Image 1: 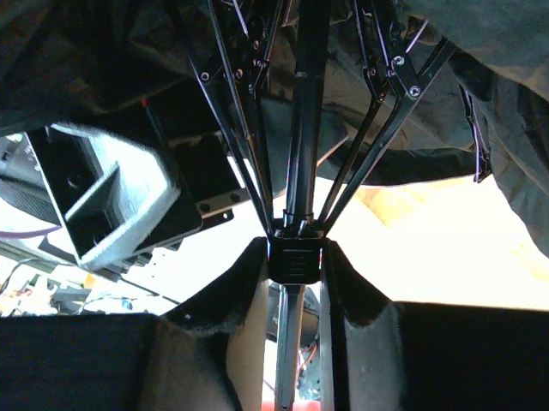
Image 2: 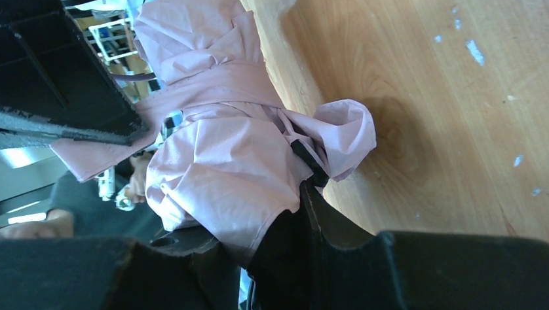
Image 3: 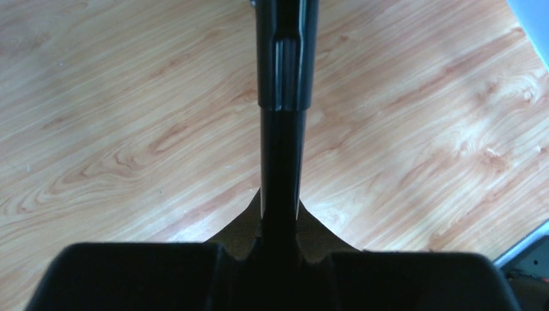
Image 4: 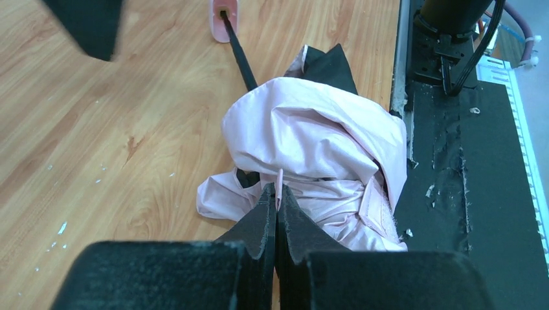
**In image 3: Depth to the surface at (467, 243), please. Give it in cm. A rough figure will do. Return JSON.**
{"answer_cm": 38}

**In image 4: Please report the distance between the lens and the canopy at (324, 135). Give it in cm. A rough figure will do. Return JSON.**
{"answer_cm": 14}

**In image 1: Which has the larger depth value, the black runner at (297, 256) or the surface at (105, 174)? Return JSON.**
{"answer": "surface at (105, 174)"}

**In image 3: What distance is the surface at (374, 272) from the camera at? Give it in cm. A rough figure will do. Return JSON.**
{"answer_cm": 3}

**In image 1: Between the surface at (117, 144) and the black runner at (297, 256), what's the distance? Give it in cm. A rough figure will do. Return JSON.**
{"answer_cm": 8}

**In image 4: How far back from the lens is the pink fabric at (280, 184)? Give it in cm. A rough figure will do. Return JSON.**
{"answer_cm": 14}

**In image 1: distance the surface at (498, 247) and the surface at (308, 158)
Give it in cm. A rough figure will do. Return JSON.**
{"answer_cm": 44}

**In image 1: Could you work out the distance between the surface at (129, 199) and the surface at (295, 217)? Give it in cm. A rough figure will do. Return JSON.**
{"answer_cm": 7}

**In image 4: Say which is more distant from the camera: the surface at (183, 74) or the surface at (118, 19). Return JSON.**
{"answer": "surface at (183, 74)"}

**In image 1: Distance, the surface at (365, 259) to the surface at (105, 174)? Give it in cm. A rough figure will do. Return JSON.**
{"answer_cm": 56}

